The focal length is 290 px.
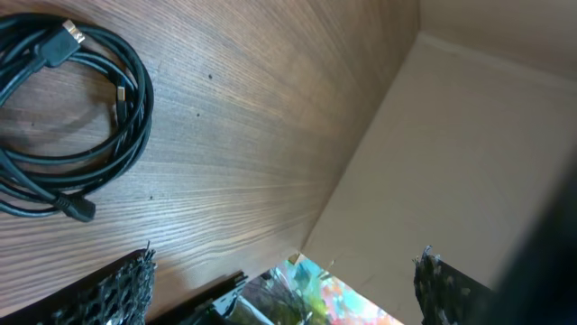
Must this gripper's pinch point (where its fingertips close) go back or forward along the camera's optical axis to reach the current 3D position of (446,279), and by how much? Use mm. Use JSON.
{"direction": "back", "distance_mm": 17}

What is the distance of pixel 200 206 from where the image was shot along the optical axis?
0.395 m

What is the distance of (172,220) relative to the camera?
36.2 cm

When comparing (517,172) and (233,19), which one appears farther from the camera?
(517,172)

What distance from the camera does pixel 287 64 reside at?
15.54 inches

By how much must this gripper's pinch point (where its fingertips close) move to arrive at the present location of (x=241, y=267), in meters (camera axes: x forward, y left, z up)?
(0.529, 0.102, -0.189)

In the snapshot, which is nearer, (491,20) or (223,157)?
(223,157)

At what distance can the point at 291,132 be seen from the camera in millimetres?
504

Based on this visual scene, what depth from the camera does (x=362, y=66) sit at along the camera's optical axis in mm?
615

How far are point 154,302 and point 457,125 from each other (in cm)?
82.3

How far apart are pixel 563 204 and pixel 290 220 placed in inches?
26.21

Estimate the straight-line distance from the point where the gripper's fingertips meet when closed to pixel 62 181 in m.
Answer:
0.184

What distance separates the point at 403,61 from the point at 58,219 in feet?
2.916

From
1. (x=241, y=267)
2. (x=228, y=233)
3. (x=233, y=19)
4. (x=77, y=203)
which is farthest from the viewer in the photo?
(x=241, y=267)

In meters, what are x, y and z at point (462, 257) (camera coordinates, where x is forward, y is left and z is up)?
(0.787, -0.472, -0.255)

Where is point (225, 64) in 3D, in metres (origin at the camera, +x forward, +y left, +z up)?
(0.306, 0.066, 0.103)

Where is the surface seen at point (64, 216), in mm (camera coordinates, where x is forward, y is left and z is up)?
(243, 189, -44)

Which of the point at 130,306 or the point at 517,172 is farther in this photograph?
the point at 517,172

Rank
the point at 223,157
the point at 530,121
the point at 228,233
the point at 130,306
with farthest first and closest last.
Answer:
the point at 530,121
the point at 228,233
the point at 223,157
the point at 130,306

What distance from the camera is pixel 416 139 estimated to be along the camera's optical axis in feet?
2.774

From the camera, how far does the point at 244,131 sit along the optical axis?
1.285 feet

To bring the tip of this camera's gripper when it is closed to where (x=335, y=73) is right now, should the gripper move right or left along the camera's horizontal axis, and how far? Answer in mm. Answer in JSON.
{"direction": "right", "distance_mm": 85}

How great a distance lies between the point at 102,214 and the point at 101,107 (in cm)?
10.8

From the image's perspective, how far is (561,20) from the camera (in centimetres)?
54.5

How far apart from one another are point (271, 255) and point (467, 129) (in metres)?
0.626

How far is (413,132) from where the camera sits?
85.0 cm

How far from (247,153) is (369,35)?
13.75 inches
